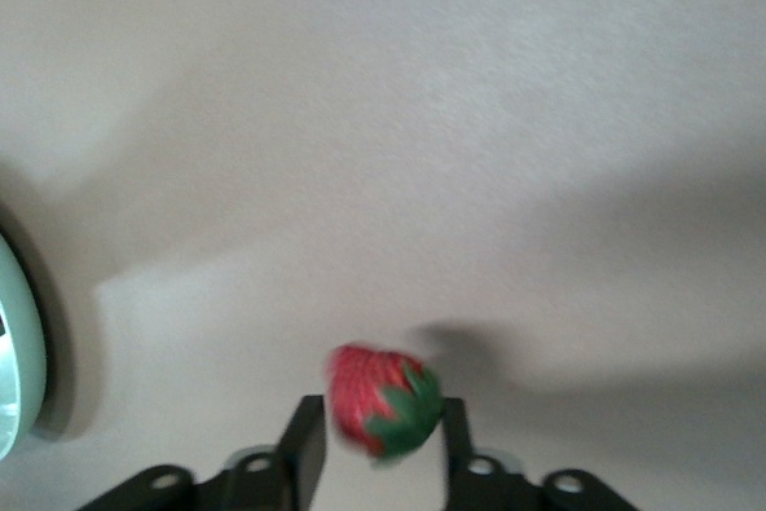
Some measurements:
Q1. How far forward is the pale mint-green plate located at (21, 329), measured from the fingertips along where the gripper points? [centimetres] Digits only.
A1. 11.4

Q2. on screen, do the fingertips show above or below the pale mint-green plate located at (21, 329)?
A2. below

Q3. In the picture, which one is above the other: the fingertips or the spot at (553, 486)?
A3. the fingertips

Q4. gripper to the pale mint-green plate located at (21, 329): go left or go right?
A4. left

